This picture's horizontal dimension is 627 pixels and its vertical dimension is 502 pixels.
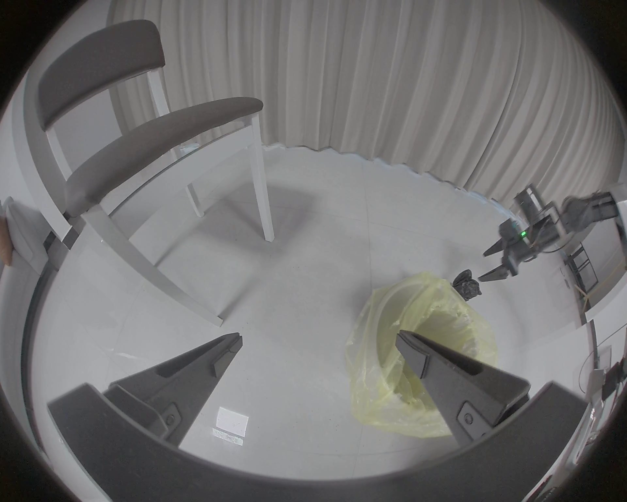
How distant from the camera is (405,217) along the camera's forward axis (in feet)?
2.576

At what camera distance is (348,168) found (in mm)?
1046

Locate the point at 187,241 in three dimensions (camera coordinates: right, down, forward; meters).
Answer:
(-0.513, -0.042, 0.594)

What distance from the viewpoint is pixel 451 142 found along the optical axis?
33.69 inches

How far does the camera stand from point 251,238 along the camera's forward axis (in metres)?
0.627

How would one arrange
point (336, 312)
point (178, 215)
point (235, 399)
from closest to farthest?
1. point (235, 399)
2. point (336, 312)
3. point (178, 215)

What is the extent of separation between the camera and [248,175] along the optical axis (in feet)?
2.982

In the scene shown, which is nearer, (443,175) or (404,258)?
(404,258)

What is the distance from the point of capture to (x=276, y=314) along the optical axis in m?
0.467

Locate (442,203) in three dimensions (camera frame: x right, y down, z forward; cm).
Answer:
(84.2, -31.2, 92.1)

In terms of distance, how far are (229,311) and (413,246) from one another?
0.742 metres

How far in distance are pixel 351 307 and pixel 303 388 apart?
0.873 ft

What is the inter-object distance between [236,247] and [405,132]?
120.8 cm

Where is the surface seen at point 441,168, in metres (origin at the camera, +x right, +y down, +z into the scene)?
(0.972, -0.632, 1.023)

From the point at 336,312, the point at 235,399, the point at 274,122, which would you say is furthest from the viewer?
the point at 274,122

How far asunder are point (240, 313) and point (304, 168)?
890mm

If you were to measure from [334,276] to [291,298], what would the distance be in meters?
0.159

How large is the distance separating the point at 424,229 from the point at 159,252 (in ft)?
3.907

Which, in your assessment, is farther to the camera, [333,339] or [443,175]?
[443,175]

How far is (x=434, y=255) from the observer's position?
65.1 centimetres

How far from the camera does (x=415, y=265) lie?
0.611 m

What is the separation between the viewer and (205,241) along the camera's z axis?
601 millimetres

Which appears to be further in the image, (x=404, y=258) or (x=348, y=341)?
(x=404, y=258)
